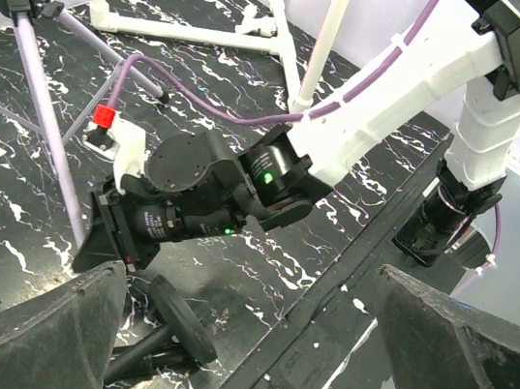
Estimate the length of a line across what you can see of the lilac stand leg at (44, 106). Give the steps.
Real span ≈ 24.1 cm
Endpoints: (19, 13), (81, 245)
Apparent span = √((81 − 19)² + (245 − 13)²) = 240 px
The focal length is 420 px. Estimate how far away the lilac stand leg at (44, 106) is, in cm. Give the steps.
Distance = focal length × real span / apparent span = 420 × 24.1 / 240 = 42.2 cm
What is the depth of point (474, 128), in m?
0.467
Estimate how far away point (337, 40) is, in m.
0.939
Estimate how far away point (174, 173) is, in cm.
34.9
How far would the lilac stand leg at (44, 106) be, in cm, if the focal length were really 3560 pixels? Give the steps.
Distance = focal length × real span / apparent span = 3560 × 24.1 / 240 = 357.5 cm
